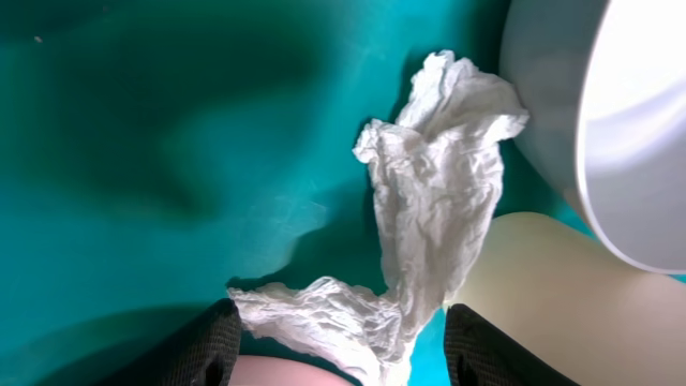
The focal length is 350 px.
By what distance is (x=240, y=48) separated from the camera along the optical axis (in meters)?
0.093

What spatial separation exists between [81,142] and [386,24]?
0.091 metres

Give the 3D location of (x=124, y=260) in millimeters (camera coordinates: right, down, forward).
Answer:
(-73, 22, 114)

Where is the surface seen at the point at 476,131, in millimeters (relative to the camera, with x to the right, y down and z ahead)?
(34, -16, 89)

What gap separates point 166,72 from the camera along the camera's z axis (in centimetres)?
9.2

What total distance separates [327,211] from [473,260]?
0.165ft

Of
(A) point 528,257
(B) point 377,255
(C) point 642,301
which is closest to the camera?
(C) point 642,301

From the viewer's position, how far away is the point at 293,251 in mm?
125

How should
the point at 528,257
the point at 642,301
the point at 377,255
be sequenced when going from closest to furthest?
the point at 642,301
the point at 528,257
the point at 377,255

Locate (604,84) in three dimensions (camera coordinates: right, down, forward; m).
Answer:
(0.089, -0.038, 0.118)

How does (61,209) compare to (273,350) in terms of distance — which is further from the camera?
(273,350)

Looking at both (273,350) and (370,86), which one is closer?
(370,86)

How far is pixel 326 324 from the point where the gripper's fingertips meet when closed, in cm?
3.9

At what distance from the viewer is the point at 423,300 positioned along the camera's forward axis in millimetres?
102

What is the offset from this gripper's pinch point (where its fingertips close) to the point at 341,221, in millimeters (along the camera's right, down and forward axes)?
(0, -24, 28)

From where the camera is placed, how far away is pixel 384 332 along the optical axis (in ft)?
0.357

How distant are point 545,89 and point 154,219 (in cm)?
11.4

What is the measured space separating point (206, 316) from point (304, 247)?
50 mm

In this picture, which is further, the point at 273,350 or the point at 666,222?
the point at 273,350

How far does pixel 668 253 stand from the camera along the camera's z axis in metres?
0.102

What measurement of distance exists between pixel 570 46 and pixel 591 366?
0.234 ft

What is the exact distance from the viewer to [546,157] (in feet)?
0.276

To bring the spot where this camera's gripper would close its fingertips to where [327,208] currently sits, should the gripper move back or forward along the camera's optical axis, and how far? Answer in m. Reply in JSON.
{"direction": "forward", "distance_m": 0.025}

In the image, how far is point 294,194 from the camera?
116 millimetres

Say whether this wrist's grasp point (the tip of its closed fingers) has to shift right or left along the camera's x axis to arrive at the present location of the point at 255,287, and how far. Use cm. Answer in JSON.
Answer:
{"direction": "left", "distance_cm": 3.2}

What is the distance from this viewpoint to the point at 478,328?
0.250ft

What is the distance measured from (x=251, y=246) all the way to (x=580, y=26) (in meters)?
0.107
